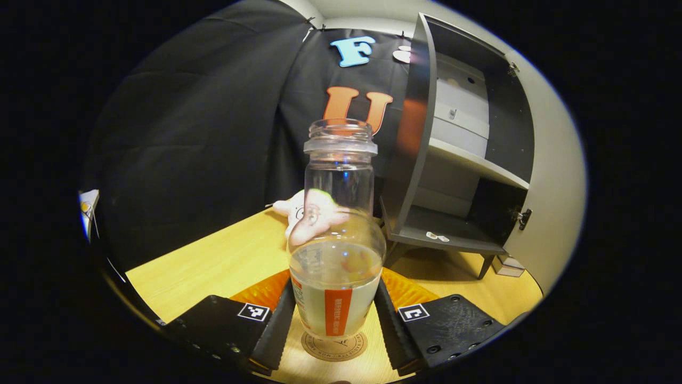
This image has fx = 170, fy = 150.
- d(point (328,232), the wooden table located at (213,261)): 304 millimeters
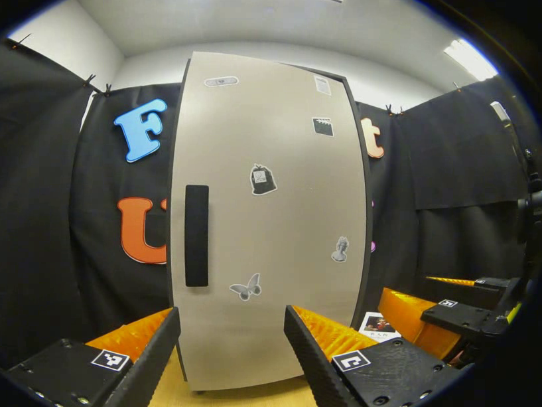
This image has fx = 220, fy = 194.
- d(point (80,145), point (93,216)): 439 millimeters
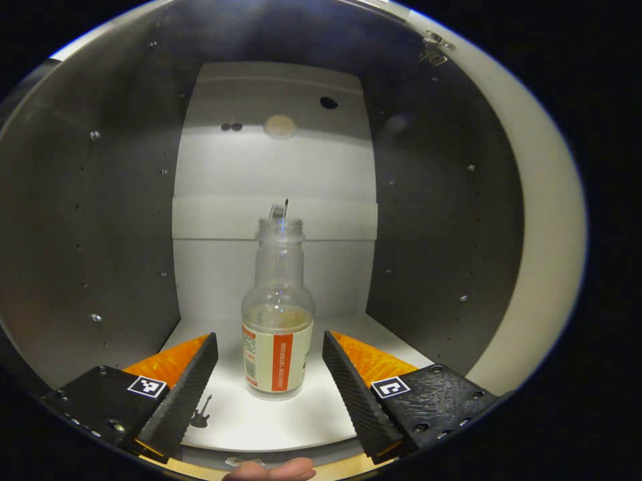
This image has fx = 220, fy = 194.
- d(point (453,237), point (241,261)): 302 millimeters
